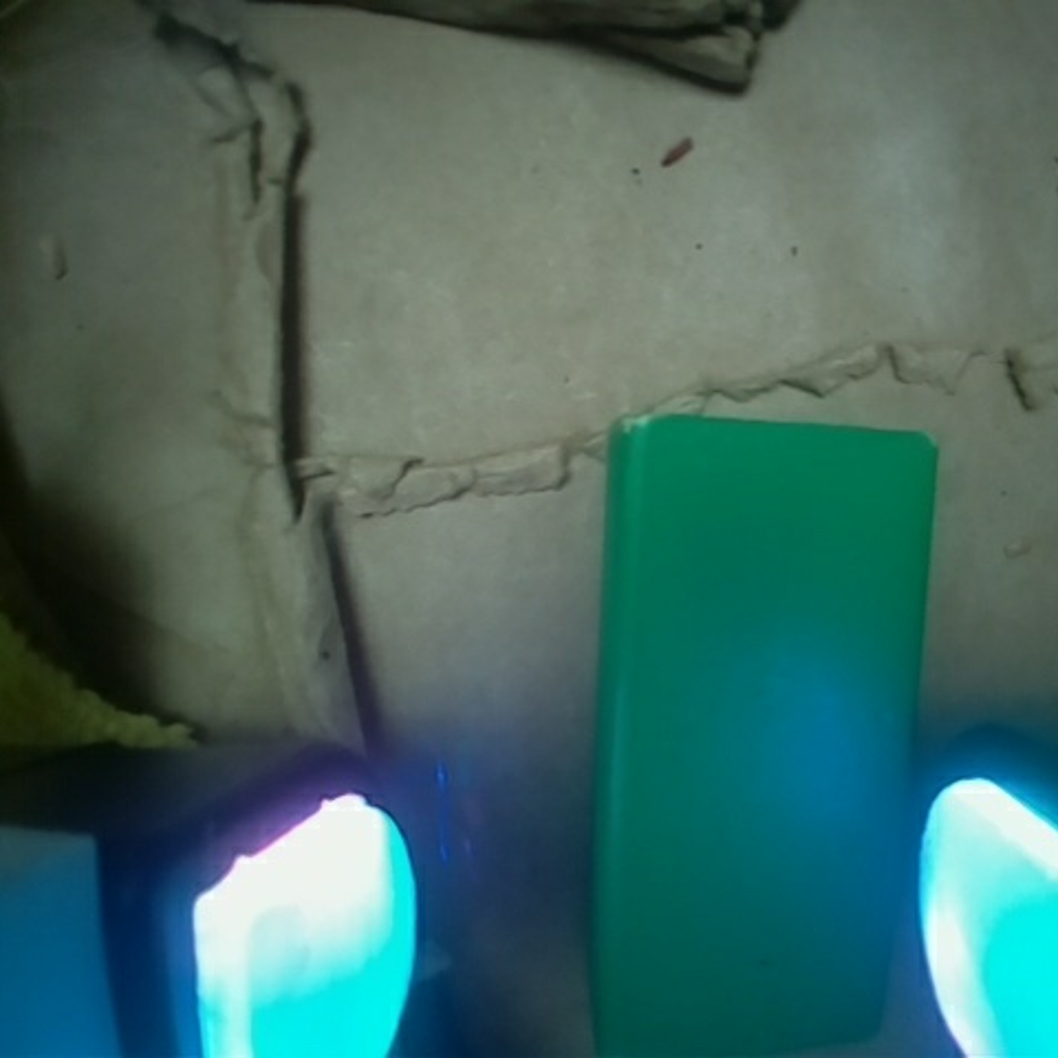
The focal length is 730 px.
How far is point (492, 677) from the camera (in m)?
0.076
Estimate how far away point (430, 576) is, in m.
0.075
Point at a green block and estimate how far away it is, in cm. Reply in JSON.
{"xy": [768, 545], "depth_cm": 6.3}
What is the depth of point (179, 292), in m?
0.070
